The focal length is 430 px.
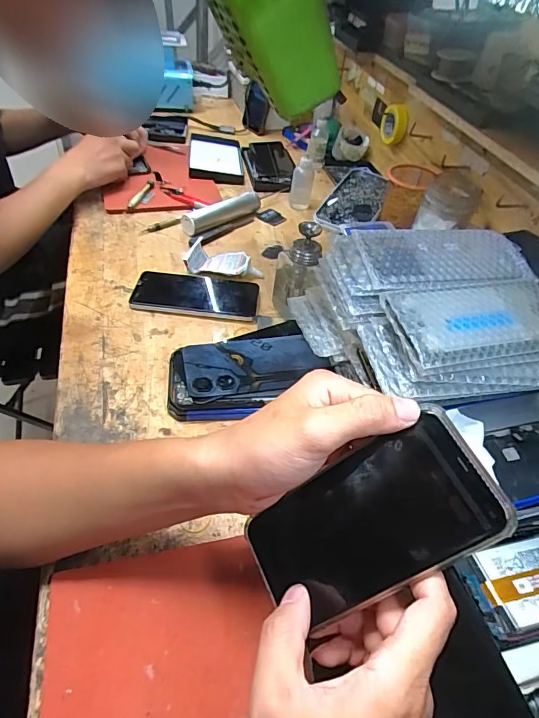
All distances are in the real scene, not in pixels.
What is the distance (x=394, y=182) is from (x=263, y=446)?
1.953 feet

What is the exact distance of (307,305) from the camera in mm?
495

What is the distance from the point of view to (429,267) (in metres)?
0.421

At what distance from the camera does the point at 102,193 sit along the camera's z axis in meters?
0.694

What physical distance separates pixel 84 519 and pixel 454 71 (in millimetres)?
714

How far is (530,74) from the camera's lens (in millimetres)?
528

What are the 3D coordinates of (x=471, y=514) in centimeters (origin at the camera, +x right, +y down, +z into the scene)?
(10.6, 8.1, 22.7)

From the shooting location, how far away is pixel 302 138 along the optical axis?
91.9 centimetres

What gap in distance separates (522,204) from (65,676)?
656mm

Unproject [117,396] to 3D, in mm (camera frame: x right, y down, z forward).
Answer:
(-159, 39, 454)

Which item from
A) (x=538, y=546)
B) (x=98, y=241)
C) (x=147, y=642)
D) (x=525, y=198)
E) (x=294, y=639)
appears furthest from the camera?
(x=98, y=241)

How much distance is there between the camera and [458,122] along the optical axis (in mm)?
569

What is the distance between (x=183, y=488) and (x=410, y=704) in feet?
0.520

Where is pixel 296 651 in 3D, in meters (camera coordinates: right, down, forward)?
(0.014, 0.150, 0.223)

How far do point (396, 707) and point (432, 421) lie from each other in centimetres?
13.6

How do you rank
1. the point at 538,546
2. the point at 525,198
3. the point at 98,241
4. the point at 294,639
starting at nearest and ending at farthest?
the point at 294,639
the point at 538,546
the point at 525,198
the point at 98,241

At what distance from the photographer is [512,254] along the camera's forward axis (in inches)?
17.93

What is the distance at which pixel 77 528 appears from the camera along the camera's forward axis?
0.966 ft

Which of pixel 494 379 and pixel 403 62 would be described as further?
pixel 403 62

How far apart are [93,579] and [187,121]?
0.903 m

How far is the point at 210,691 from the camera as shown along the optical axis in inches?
11.49

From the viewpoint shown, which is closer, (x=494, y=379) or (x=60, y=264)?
(x=494, y=379)

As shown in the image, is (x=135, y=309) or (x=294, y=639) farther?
(x=135, y=309)
